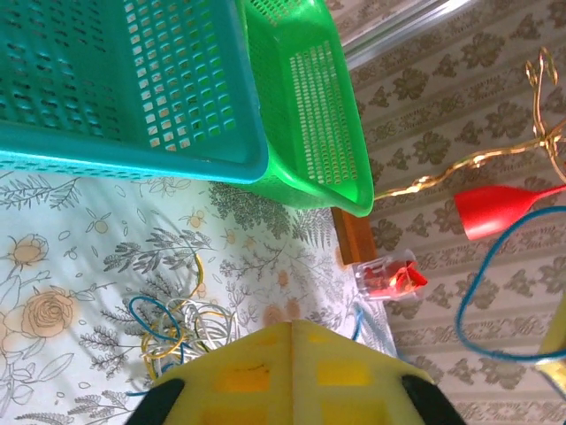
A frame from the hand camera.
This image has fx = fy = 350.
Suppose two copies of the teal plastic basket at [130, 88] slid sideways at the same speed in opposite directions. Which way, right or left, is the one that exits the photo first going?
left
If the teal plastic basket at [130, 88] were slid straight up to the top edge of the photo, would it still be in the right half?
no
